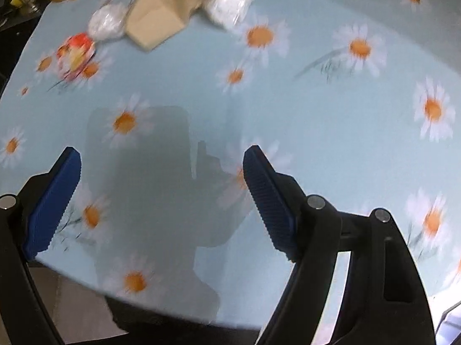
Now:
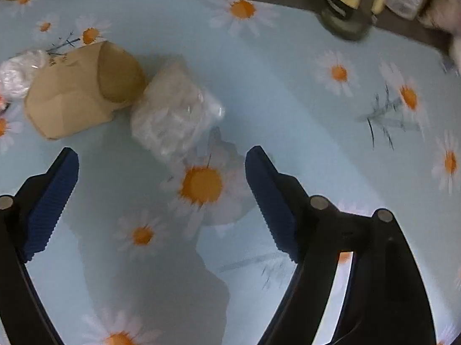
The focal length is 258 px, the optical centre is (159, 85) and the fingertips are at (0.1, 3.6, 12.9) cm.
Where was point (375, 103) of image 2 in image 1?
out of view
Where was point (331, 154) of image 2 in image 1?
[326, 4]
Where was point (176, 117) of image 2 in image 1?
out of view
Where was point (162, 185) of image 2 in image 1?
[236, 44]
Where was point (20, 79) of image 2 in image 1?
[113, 17]
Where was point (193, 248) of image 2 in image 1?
[270, 70]
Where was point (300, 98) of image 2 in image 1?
out of view
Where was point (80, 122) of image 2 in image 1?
[168, 29]
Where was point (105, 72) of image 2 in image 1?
out of view
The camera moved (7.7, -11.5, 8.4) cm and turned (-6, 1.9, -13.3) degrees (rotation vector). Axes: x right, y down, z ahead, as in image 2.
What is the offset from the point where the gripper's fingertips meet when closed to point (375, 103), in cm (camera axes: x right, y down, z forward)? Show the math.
Same point in image 1: out of view, so can't triangulate
Depth by eye ≈ 14.6 cm
Right of the camera ≈ 16.5 cm
Down from the camera ≈ 1.4 cm
Offset = (right, down, depth) - fingertips = (16.5, 1.4, 14.6) - (0.1, 3.6, 12.9) = (16.4, -2.2, 1.7) cm
Would the fingertips close on that exact spot? no
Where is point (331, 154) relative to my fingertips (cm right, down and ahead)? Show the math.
Same point in image 1: (326, 4)
Lens distortion: too large to triangulate
Depth by eye ≈ 14.1 cm
Right of the camera ≈ 11.5 cm
Down from the camera ≈ 4.7 cm
Offset = (right, down, depth) - fingertips = (11.5, 4.7, 14.1) - (0.1, 3.6, 12.9) = (11.4, 1.1, 1.2) cm
Would the fingertips close on that exact spot? no
